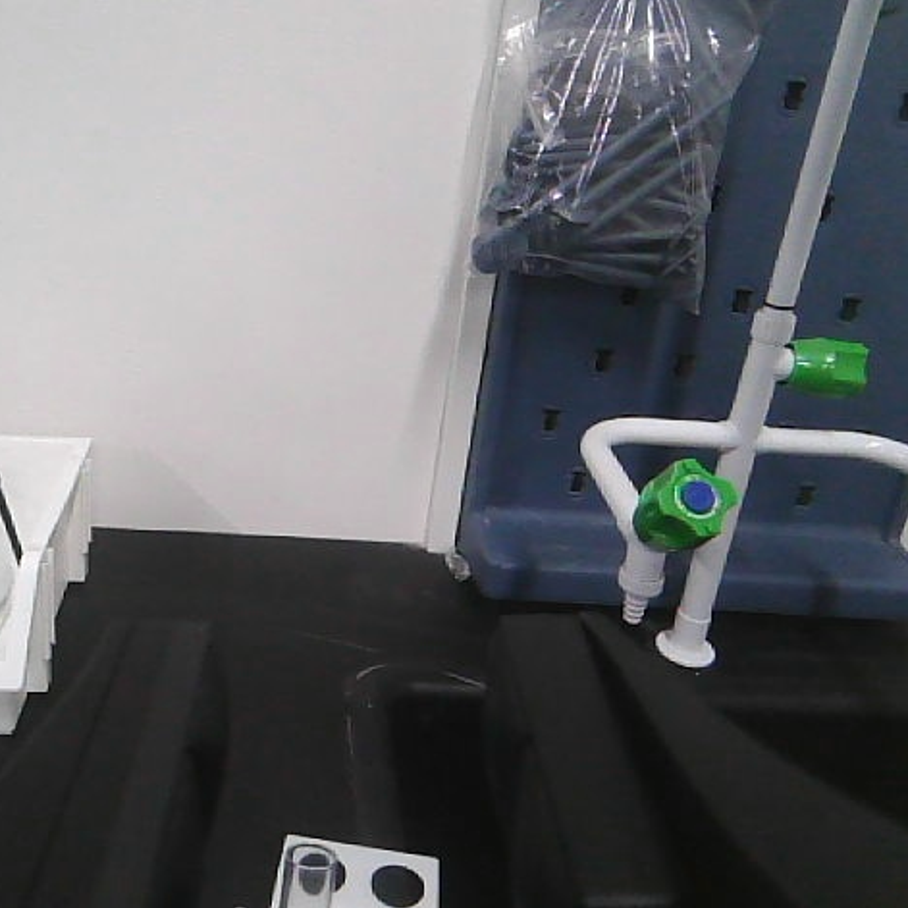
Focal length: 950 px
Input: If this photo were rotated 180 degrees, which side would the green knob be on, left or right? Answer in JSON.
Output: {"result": "left"}
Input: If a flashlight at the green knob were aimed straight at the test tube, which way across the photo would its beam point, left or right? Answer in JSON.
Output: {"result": "left"}
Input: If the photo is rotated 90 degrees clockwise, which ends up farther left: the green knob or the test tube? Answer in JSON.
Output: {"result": "the test tube"}
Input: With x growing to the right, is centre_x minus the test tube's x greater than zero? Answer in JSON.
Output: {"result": "yes"}
